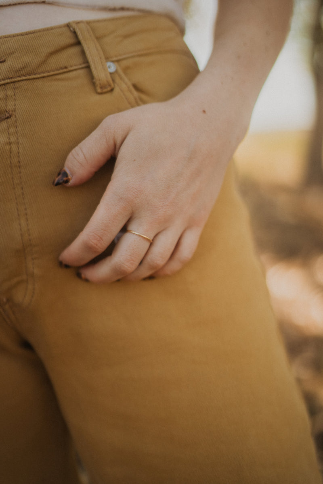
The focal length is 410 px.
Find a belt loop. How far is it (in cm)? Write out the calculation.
Pixel: (93, 56)
Endpoints: (79, 22), (108, 91)
Span in pixels = √((108 - 79)² + (91 - 22)²) = 75 px
Real span ≈ 5.5 cm
Distance = focal length × real span / span in pixels = 410 × 5.5 / 75 = 30.1 cm
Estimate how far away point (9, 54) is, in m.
0.29
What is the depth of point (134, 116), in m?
0.29
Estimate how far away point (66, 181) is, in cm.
29.1
